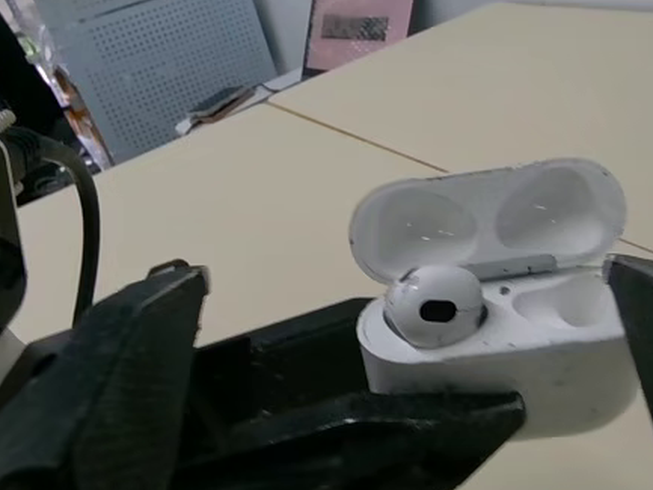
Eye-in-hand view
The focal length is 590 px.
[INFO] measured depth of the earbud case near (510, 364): 4 inches
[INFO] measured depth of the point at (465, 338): 4 inches
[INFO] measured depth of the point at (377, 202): 4 inches
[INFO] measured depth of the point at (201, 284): 4 inches
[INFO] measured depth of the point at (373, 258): 4 inches
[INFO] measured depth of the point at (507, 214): 4 inches
